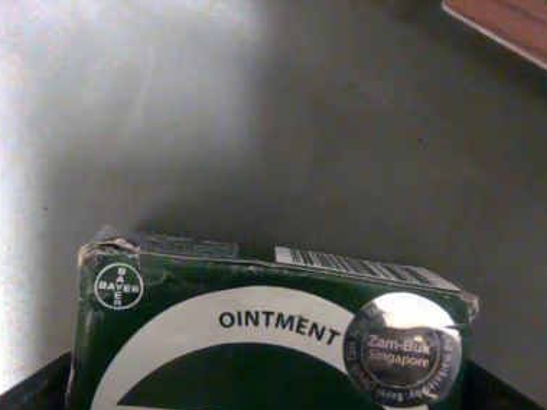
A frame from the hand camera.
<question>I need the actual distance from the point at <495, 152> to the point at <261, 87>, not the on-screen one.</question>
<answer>51 mm</answer>
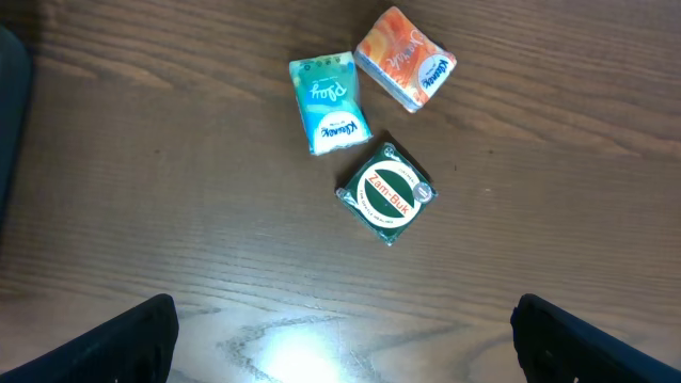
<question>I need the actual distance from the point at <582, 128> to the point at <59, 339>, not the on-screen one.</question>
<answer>507 mm</answer>
